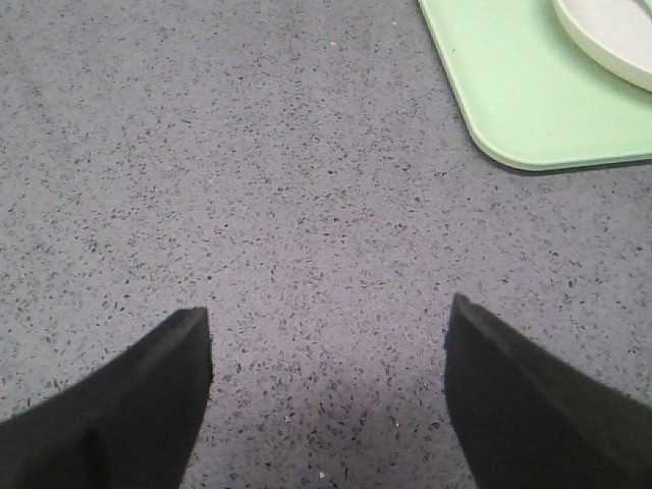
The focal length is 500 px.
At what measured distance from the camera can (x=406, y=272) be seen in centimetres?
26.0

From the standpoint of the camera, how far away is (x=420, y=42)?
364 mm

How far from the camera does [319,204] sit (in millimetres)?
283

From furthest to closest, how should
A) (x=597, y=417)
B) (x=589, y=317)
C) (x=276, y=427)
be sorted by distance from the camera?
(x=589, y=317)
(x=276, y=427)
(x=597, y=417)

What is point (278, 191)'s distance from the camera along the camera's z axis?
28.8 cm

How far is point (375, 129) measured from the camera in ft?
1.035

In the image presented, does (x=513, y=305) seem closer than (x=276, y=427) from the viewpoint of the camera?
No

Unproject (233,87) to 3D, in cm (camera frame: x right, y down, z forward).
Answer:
(-6.3, -9.1, 33.7)

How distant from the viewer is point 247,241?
26.9 centimetres

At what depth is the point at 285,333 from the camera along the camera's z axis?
24.1 cm

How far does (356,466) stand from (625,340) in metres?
0.141

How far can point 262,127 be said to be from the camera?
316 mm

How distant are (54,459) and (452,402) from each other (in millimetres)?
81

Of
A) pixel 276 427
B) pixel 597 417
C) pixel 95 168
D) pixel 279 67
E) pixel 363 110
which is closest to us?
pixel 597 417

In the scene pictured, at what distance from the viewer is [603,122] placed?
316 millimetres

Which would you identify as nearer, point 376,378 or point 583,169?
point 376,378

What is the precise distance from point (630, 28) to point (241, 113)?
0.942 ft

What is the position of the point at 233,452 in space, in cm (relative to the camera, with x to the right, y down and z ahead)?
(-3.9, 9.7, 21.2)

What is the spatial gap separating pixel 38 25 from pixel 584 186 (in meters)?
0.391

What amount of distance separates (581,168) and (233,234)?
20.7 centimetres

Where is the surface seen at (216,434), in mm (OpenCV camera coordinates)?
(-47, 91, 216)

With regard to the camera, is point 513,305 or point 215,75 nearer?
point 513,305

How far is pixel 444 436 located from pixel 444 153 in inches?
6.39
